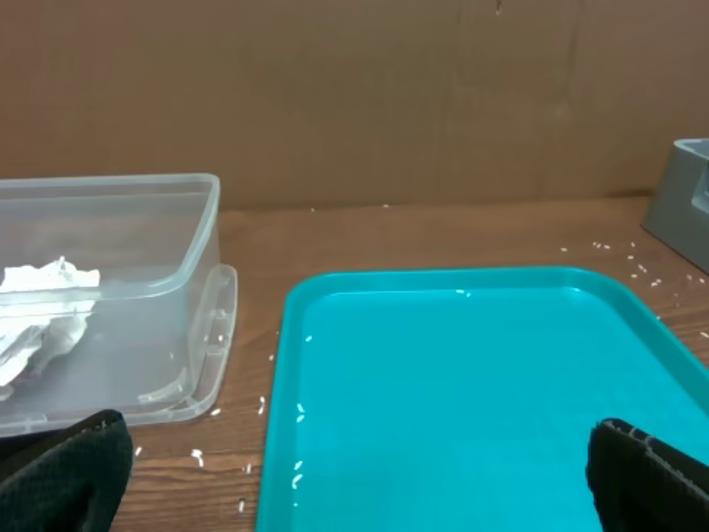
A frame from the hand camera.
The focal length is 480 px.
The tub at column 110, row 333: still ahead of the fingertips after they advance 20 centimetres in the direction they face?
No

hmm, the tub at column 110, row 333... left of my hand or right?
Left

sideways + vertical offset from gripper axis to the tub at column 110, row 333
14.6 centimetres left, 8.5 centimetres down

